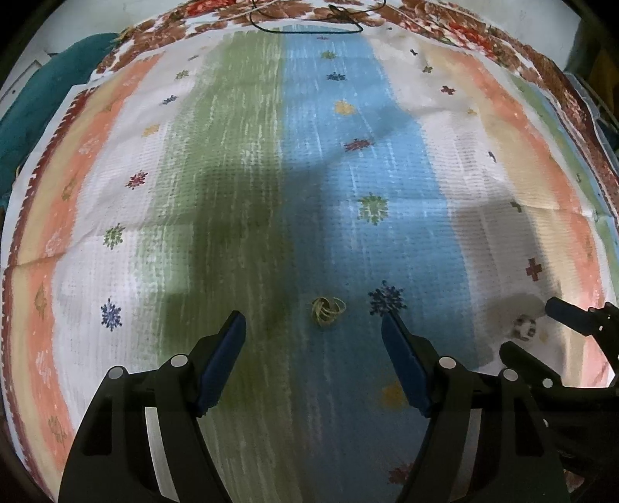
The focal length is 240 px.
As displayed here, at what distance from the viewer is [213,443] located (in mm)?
97

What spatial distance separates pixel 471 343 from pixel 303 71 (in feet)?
0.98

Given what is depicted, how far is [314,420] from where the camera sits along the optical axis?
0.11 metres

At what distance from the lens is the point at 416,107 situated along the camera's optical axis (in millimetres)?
192

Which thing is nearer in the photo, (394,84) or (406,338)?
(406,338)

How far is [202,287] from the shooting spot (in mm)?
131

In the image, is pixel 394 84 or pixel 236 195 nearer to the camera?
pixel 236 195

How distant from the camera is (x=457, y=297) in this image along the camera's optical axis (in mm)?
132

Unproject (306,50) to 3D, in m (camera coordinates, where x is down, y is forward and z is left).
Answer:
(-0.267, 0.226, 0.009)

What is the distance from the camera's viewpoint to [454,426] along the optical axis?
44mm

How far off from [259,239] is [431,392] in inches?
4.78

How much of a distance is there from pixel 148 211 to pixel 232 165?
73mm

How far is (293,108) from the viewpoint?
183 millimetres

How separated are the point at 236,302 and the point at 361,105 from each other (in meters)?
0.20

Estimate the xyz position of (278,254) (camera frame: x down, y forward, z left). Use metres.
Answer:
(0.000, 0.140, 0.021)

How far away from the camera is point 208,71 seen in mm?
209

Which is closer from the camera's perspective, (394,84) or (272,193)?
(272,193)
